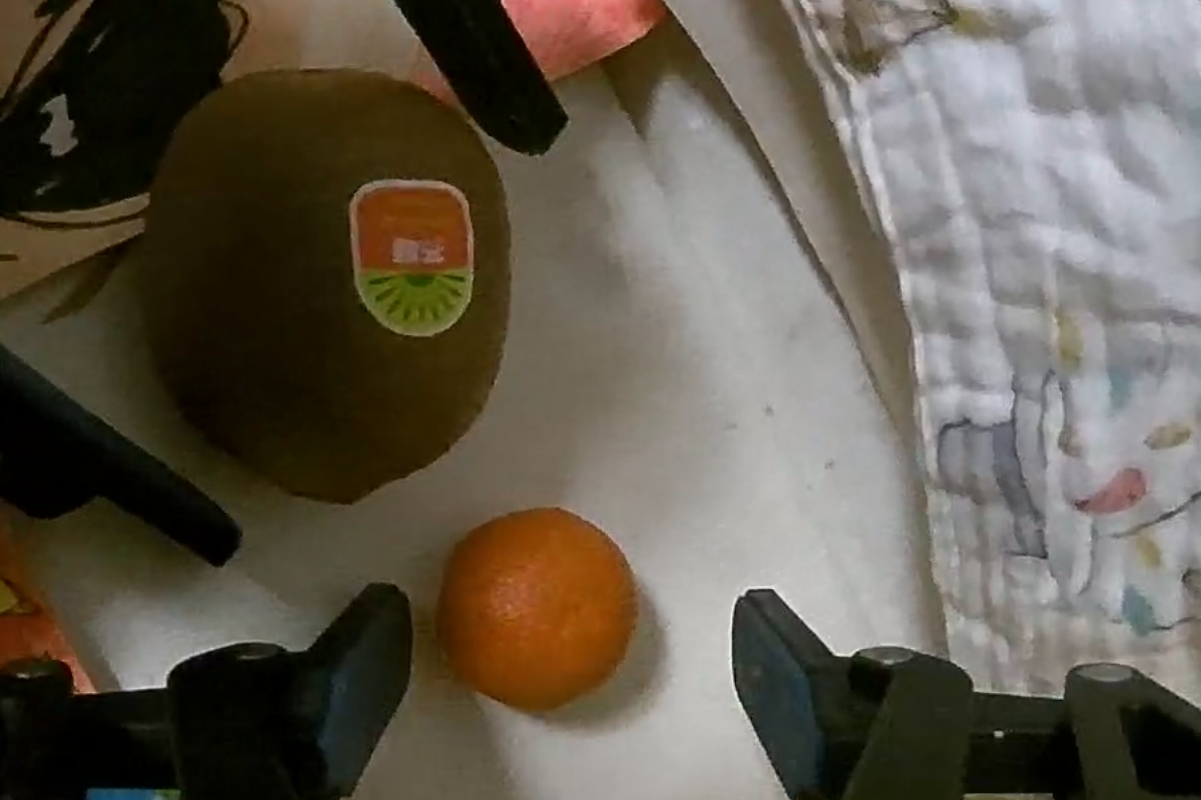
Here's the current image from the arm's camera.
<question>How broad is the tiny orange located at (535, 612)? Tell me briefly.</question>
<answer>About 33 mm across.</answer>
<question>Tell me the distance from the viewpoint to the brown kiwi-like fruit located at (327, 227). Answer in a sentence.</question>
<answer>It's roughly 127 mm from the lens.</answer>
<question>What's the straight distance from the brown kiwi-like fruit located at (327, 227) over to the tiny orange located at (535, 612)? Tell me briefly.</question>
<answer>Roughly 70 mm in a straight line.</answer>
<question>Depth estimate for the tiny orange located at (535, 612), please. Tell me briefly.</question>
<answer>Roughly 158 mm.</answer>
